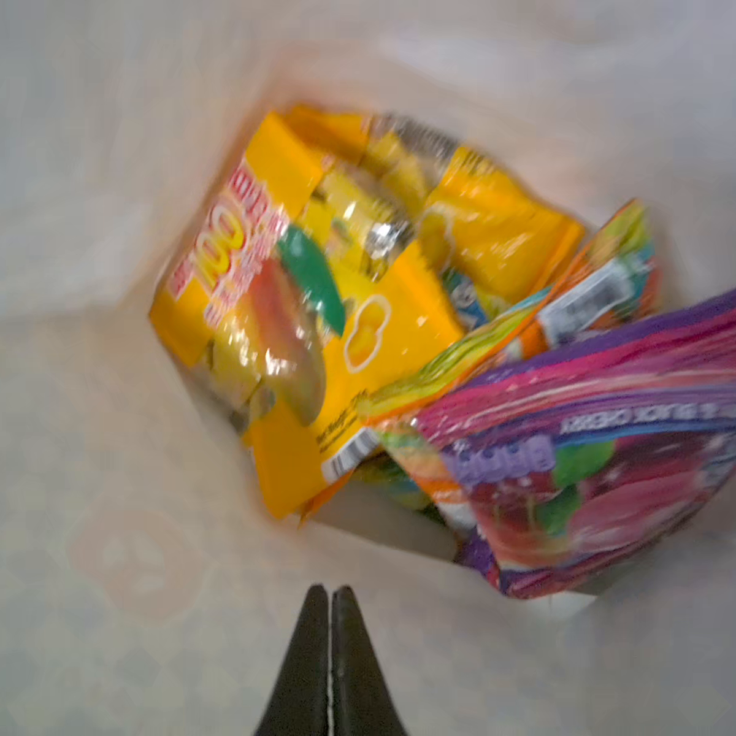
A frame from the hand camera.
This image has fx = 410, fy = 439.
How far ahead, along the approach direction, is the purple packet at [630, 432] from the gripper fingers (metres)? 0.047 m in the pointing direction.
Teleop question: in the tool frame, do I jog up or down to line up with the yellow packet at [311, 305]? In gripper coordinates, the vertical direction toward the yellow packet at [311, 305] is up.
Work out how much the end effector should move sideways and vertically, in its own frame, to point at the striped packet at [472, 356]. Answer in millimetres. The gripper should go 48 mm right and 25 mm up.
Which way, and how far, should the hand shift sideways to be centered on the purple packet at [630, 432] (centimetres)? 9.2 cm right, more or less.
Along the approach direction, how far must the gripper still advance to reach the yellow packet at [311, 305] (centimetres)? Close to 12.9 cm.
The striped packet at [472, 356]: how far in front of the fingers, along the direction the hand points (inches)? Approximately 2.9 in.
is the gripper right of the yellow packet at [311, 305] Yes
